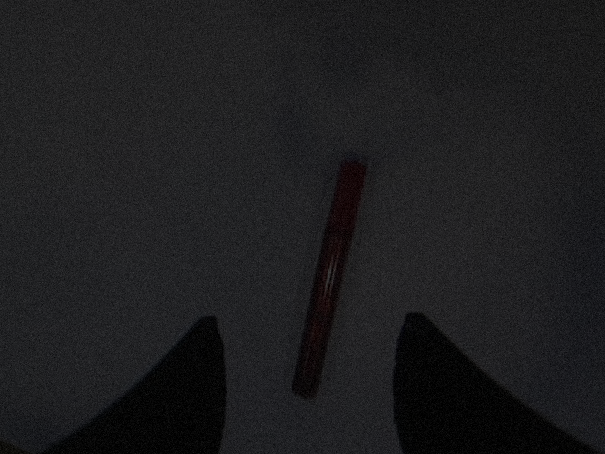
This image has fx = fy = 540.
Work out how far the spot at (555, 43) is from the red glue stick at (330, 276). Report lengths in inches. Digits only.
6

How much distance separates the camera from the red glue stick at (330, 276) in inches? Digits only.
10

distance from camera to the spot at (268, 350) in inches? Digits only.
11

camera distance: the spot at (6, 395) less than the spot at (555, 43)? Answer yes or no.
No.

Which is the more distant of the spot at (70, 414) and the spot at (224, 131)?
spot at (70, 414)

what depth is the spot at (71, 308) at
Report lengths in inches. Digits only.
12

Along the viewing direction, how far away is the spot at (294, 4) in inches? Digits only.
10

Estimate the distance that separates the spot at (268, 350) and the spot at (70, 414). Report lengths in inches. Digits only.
5

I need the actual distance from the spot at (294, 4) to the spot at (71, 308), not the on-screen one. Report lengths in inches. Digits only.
8

